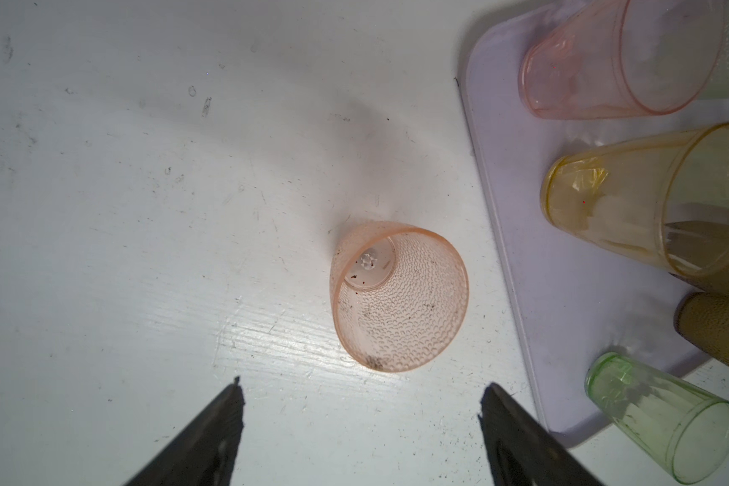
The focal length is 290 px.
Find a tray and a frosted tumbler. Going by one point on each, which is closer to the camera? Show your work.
Tray: at (591, 302), depth ~ 27.5 cm
Frosted tumbler: at (681, 423), depth ~ 21.9 cm
Depths: 21.9 < 27.5
Closer to the camera: frosted tumbler
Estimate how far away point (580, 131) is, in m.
0.236
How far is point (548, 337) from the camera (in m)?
0.272
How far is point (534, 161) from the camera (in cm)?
23.2
